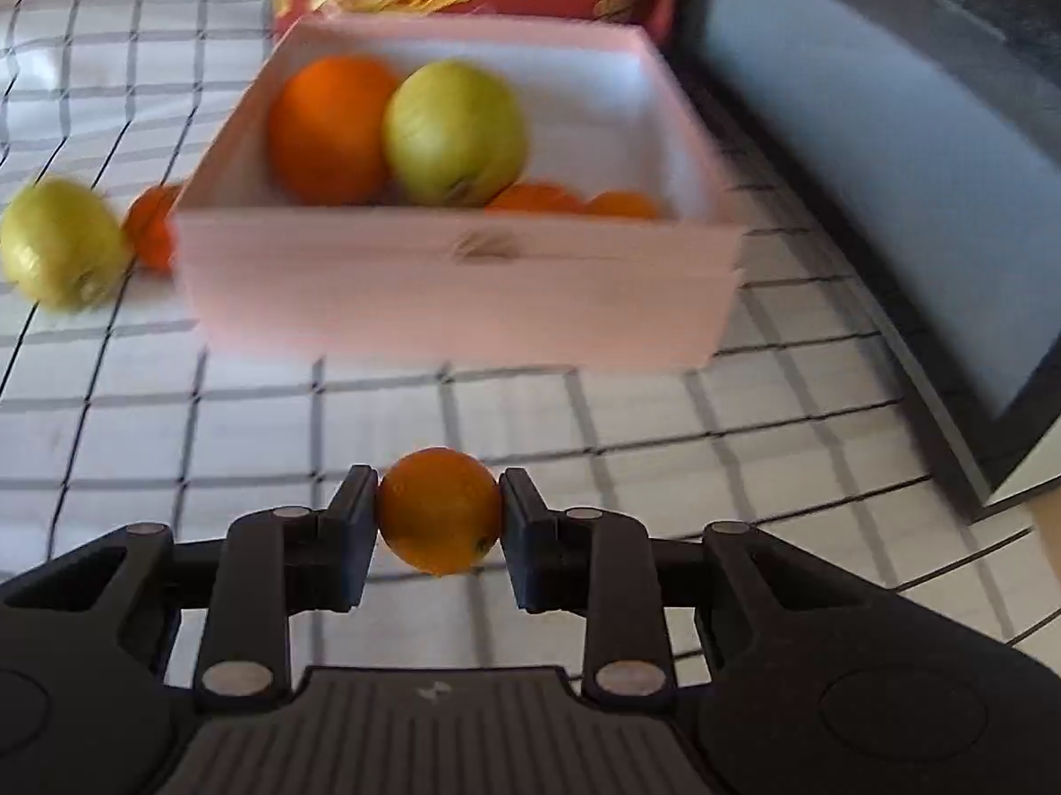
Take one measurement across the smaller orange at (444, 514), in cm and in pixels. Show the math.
Physical span ≈ 2.4 cm
Endpoints: (394, 465), (484, 554)
Apparent span = √((484 − 394)² + (554 − 465)²) = 127 px
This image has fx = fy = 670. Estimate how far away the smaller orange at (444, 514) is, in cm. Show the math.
Distance = focal length × physical span / apparent span = 670 × 2.4 / 127 = 12.7 cm
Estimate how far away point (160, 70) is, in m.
0.412
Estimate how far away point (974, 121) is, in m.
0.176
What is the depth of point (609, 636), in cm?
6.4
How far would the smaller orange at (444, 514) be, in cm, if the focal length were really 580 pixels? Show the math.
Distance = focal length × physical span / apparent span = 580 × 2.4 / 127 = 11.0 cm
